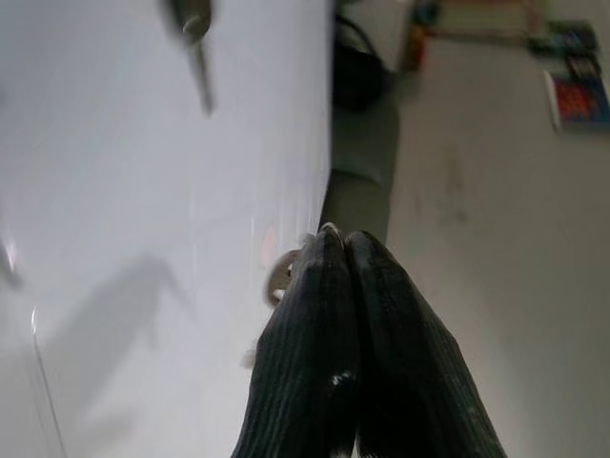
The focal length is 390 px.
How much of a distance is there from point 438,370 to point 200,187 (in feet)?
0.54

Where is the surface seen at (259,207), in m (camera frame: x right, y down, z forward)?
(-0.039, -0.015, 0.326)

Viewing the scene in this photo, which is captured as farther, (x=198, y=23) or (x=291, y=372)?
(x=198, y=23)

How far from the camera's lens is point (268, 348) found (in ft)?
0.21

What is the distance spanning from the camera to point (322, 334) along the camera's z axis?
6.2 centimetres

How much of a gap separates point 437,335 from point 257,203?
0.27 metres

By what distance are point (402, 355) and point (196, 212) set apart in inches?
6.39

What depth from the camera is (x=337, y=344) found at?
0.06 metres

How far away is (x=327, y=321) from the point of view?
65mm

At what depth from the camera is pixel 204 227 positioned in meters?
0.22

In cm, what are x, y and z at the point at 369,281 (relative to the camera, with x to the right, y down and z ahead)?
(1.2, 1.1, 7.3)

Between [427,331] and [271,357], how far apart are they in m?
0.03

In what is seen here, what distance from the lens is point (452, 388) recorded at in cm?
5.9

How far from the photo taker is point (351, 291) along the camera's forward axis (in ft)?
0.24

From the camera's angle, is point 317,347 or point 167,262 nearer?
point 317,347

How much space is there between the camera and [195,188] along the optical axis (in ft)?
0.65

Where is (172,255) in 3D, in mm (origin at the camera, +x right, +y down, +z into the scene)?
(-64, 15, 186)

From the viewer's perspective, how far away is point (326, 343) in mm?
61

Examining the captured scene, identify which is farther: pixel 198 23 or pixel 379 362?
pixel 198 23

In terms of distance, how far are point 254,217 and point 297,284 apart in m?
0.25
